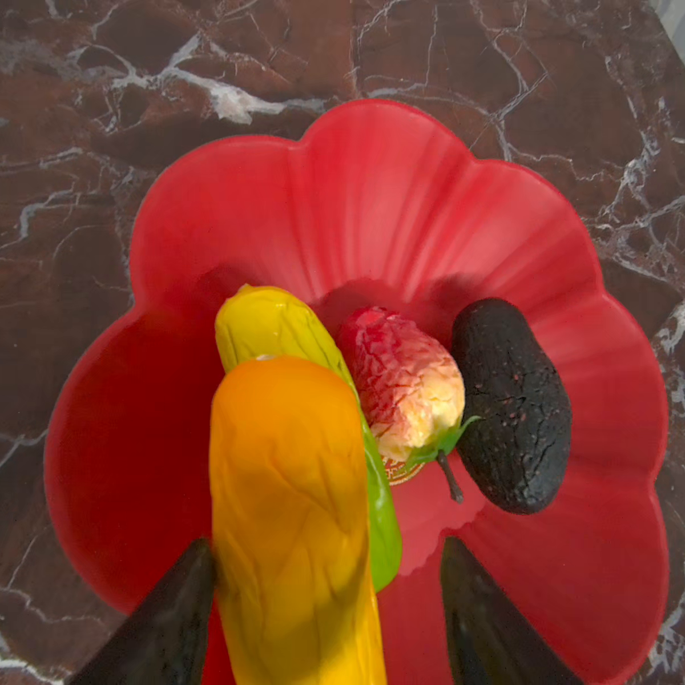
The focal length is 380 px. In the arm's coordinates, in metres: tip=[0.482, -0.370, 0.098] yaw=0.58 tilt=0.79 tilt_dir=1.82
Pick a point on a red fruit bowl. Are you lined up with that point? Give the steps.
Red fruit bowl: at (360, 215)
Spot straight below the gripper: (323, 563)
Error right in the image: about 0.037 m
Error up in the image: about 0.130 m
Image right, in the arm's axes = (cos(yaw), sin(yaw)) = (cos(0.58), sin(0.58)) = (0.836, 0.548)
Image up, in the arm's axes = (-sin(yaw), cos(yaw)) = (-0.548, 0.836)
Move = error right * image right + error up * image up = 0.037 * (0.836, 0.548) + 0.130 * (-0.548, 0.836) = (-0.040, 0.129) m
New position = tip + move = (0.482, -0.370) + (-0.040, 0.129) = (0.442, -0.241) m
Distance to move = sqrt((-0.040)^2 + 0.129^2) = 0.135 m
Lined up (within 0.02 m)? 0.135 >= 0.02, so no
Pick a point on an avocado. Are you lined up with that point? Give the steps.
Avocado: at (512, 448)
Spot straight below the gripper: (323, 563)
Error right in the image: about 0.092 m
Error up in the image: about 0.026 m
Image right, in the arm's axes = (cos(yaw), sin(yaw)) = (cos(0.58), sin(0.58)) = (0.836, 0.548)
Image up, in the arm's axes = (-sin(yaw), cos(yaw)) = (-0.548, 0.836)
Move = error right * image right + error up * image up = 0.092 * (0.836, 0.548) + 0.026 * (-0.548, 0.836) = (0.063, 0.072) m
New position = tip + move = (0.482, -0.370) + (0.063, 0.072) = (0.545, -0.298) m
Distance to move = sqrt(0.063^2 + 0.072^2) = 0.096 m
Lined up (within 0.02 m)? 0.096 >= 0.02, so no
